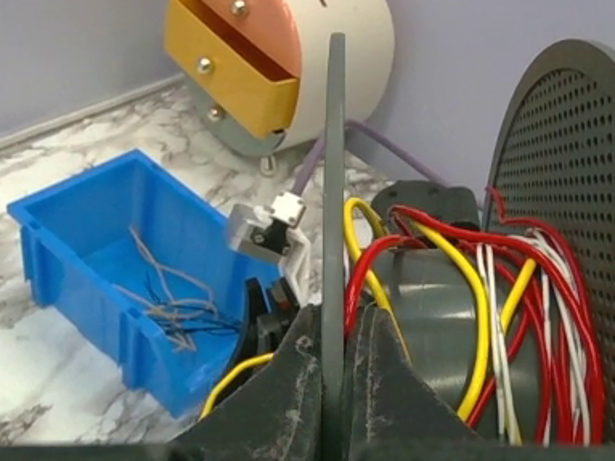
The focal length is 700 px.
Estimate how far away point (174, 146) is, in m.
0.937
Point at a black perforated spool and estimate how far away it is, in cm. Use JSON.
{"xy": [590, 169], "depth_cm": 16.6}
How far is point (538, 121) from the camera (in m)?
0.200
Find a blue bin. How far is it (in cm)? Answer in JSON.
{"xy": [179, 378], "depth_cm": 60.3}
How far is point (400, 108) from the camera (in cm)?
100.8
